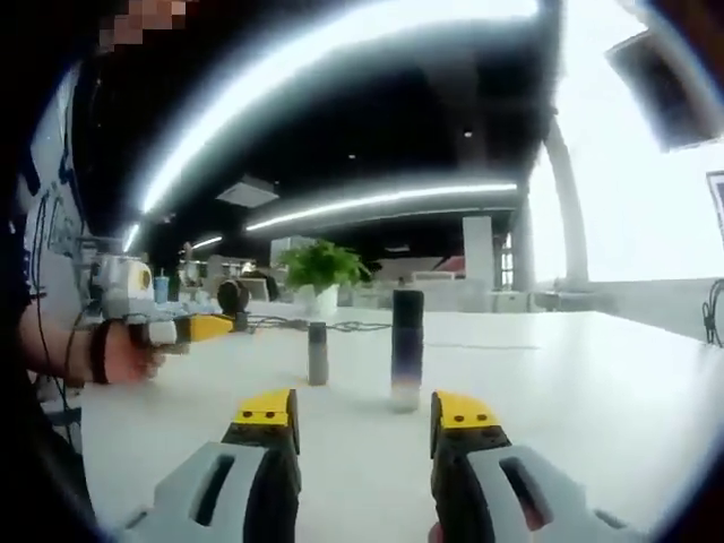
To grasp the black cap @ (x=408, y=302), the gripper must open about 1 inch.
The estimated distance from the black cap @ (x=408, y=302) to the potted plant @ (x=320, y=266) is 28 inches.
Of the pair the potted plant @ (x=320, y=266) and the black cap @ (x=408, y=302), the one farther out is the potted plant.
